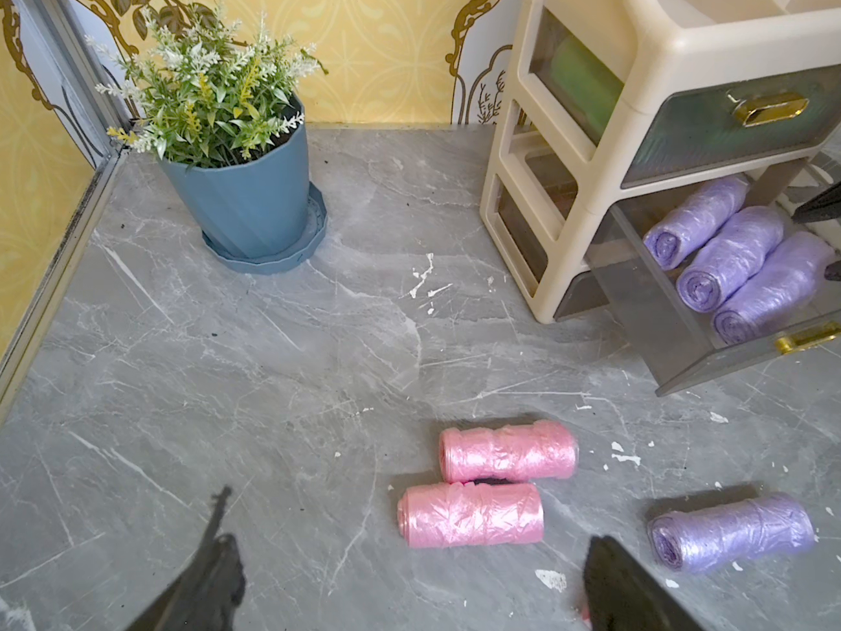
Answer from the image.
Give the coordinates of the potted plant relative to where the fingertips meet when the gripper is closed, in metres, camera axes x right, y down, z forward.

(-0.144, -0.204, 0.223)

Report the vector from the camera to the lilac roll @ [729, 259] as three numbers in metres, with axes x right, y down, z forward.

(0.234, -0.037, 0.315)

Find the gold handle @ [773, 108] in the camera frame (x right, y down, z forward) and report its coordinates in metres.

(0.231, -0.121, 0.274)

